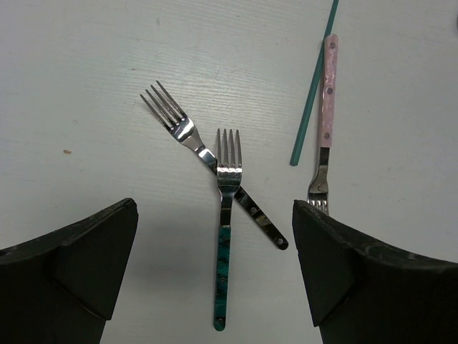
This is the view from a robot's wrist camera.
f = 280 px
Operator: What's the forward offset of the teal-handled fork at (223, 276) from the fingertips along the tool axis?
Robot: 2.1 centimeters
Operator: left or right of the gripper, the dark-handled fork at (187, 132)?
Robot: left
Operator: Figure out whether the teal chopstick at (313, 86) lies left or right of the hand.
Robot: right
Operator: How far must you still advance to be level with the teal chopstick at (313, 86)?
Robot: 17.7 centimeters
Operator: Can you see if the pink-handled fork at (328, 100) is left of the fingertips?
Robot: no
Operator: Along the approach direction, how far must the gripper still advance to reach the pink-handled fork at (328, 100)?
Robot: 16.2 centimeters
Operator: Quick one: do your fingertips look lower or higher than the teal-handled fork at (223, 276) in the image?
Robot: higher
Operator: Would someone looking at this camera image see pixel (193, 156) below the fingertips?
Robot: no
